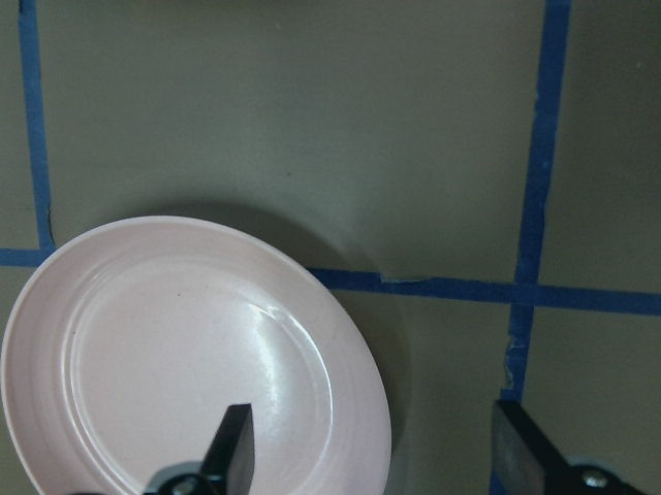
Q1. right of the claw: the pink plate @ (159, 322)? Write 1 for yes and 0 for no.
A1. 0

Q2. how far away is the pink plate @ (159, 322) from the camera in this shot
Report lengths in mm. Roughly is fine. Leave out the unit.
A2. 248

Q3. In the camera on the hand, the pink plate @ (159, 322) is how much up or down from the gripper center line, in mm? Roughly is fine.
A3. 10 up

